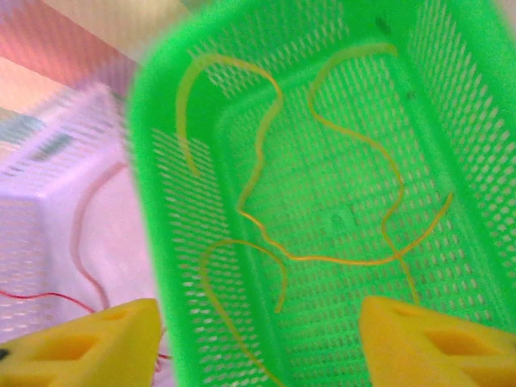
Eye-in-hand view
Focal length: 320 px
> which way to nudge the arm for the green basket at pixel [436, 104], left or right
right
